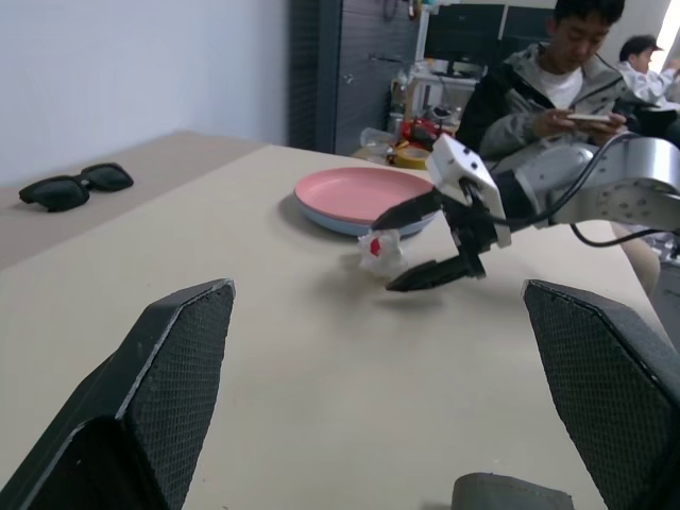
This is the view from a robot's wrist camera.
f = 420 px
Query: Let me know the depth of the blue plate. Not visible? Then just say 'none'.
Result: 467 mm
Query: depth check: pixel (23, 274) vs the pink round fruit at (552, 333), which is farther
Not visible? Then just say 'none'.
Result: none
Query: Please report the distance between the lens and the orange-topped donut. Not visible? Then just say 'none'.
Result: none
